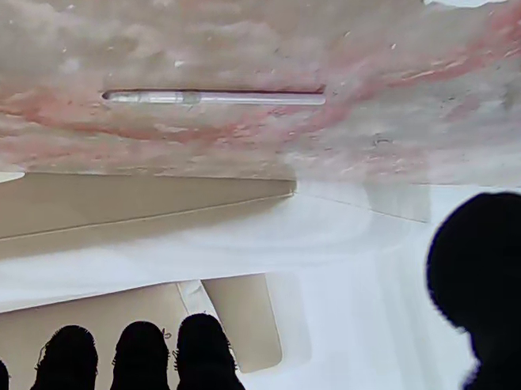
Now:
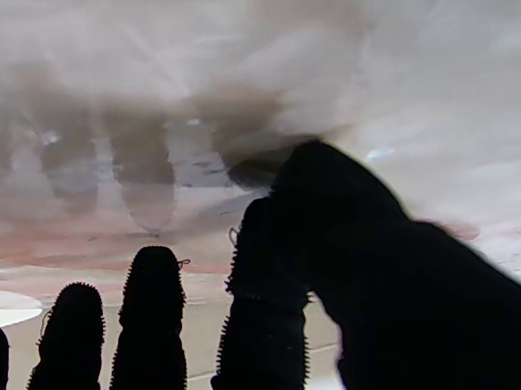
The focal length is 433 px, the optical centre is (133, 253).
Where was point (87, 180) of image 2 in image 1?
[74, 73]
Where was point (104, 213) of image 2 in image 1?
[78, 91]
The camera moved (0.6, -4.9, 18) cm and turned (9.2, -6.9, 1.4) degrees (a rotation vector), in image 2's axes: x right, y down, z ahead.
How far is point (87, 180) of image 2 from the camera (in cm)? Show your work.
In image 1: (74, 73)
Lens distortion: small
Corrected for the turn = (74, 73) rotated by (-9.2, 6.9, -1.4) degrees = (125, 152)
Disparity in x = 125 - 87 = 38 px
Pixels from centre = 125 - 133 = -8 px
Depth = (focal length * move right - pixels from centre * move ahead) / disparity = (433 * 0.6 - (-8) * 18) / 38 = (259.8 - (-144)) / 38 = 403.8 / 38 = 10.6 cm
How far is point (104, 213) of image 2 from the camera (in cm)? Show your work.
In image 1: (78, 91)
Lens distortion: small
Corrected for the turn = (78, 91) rotated by (-9.2, 6.9, -1.4) degrees = (129, 168)
Disparity in y = 168 - 213 = -45 px
Pixels from centre = 168 - 253 = -85 px
Depth = (focal length * move down - pixels from centre * move ahead) / disparity = (433 * (-4.9) - (-85) * 18) / (-45) = (-2121.7 - (-1530)) / (-45) = -591.7 / (-45) = 13.1 cm
